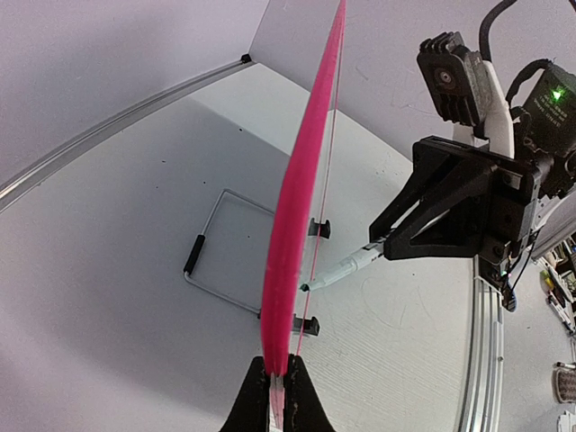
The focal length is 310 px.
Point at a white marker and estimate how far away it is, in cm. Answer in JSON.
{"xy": [373, 251], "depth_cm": 16.6}
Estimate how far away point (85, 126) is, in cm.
42.1
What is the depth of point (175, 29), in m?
0.48
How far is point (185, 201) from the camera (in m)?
0.41
